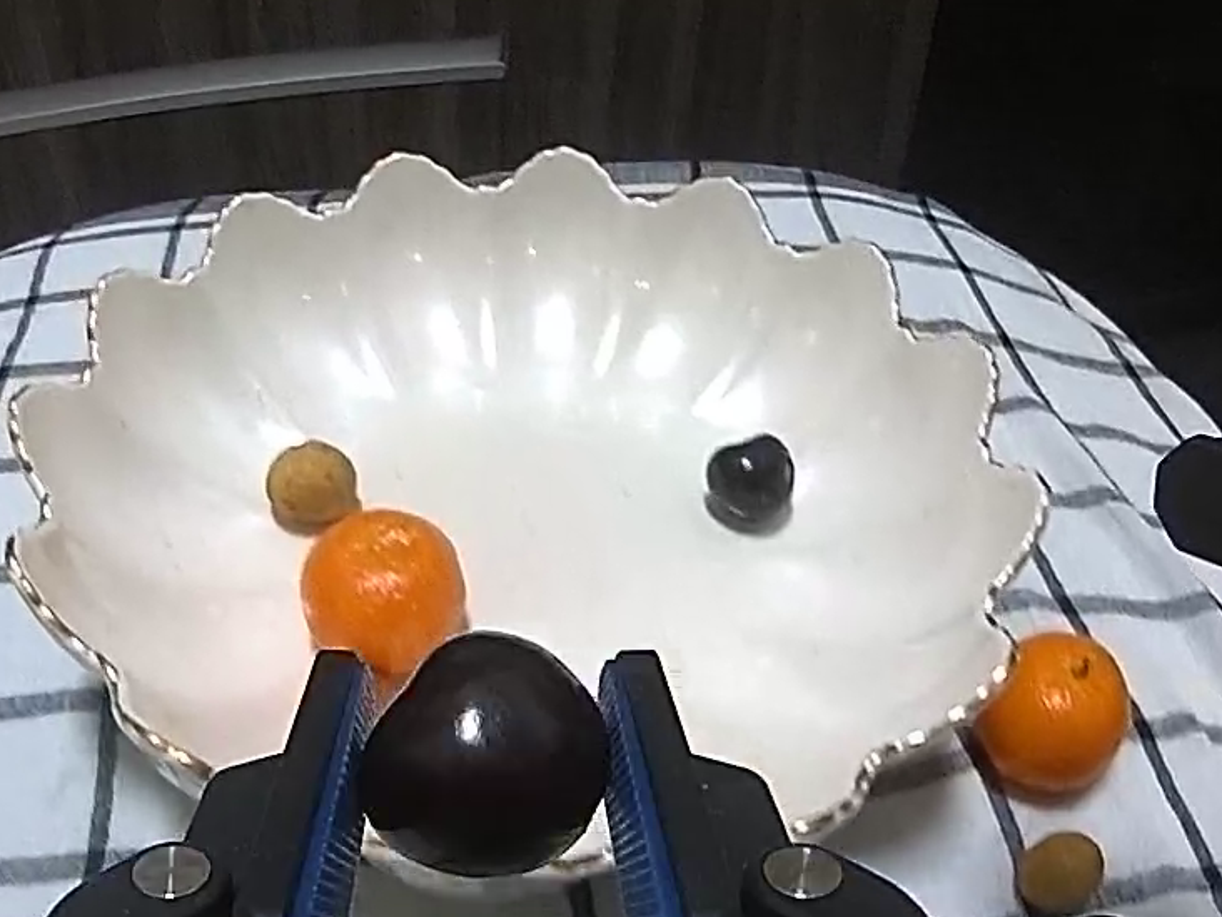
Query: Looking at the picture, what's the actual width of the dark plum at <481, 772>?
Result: 0.025 metres
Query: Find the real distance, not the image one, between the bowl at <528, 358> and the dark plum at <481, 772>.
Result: 0.283 metres
